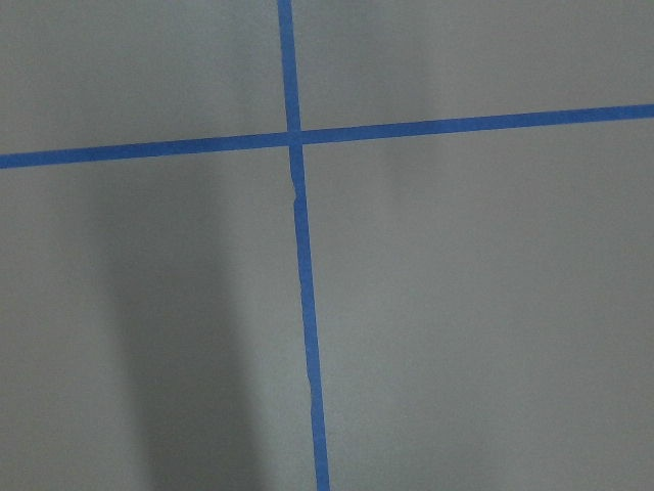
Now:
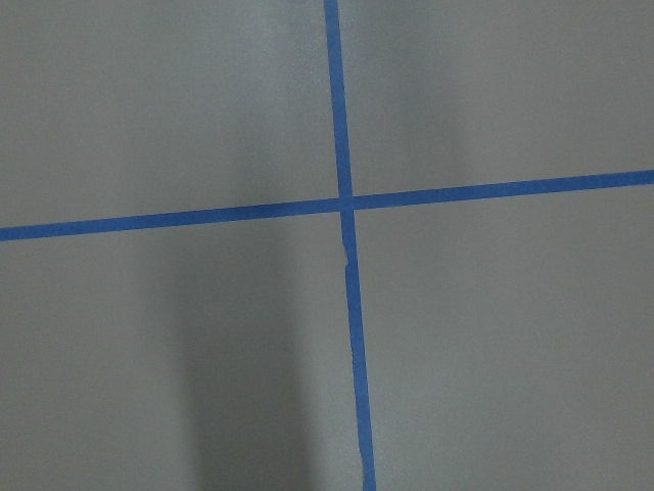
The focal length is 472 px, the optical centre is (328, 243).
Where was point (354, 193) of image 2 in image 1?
[302, 128]
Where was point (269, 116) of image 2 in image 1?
[215, 45]
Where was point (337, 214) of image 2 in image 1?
[286, 148]
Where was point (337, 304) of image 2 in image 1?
[286, 238]
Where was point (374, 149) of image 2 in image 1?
[322, 83]
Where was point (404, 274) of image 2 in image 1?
[351, 209]
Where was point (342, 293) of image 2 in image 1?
[291, 227]
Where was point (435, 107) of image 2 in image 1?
[384, 42]
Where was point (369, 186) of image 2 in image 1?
[317, 121]
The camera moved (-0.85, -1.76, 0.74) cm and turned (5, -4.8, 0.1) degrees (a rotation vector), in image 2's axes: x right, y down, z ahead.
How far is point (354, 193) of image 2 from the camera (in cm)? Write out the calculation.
Match in image 1: (302, 128)
Lens distortion: small
With the camera's turn undone = (302, 128) rotated by (-5, 4.8, -0.1) degrees = (342, 171)
Disparity in y = 171 - 193 = -22 px
Pixels from centre = 171 - 243 = -72 px
Depth = (focal length · move down - pixels from centre · move ahead) / disparity = (472 · (-1.76) - (-72) · 0.74) / (-22) = (-830.72 - (-53.28)) / (-22) = -777.44 / (-22) = 35.3 cm
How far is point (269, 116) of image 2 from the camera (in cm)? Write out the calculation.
Match in image 1: (215, 45)
Lens distortion: small
With the camera's turn undone = (215, 45) rotated by (-5, 4.8, -0.1) degrees = (259, 95)
Disparity in y = 95 - 116 = -21 px
Pixels from centre = 95 - 243 = -148 px
Depth = (focal length · move down - pixels from centre · move ahead) / disparity = (472 · (-1.76) - (-148) · 0.74) / (-21) = (-830.72 - (-109.52)) / (-21) = -721.2 / (-21) = 34.3 cm
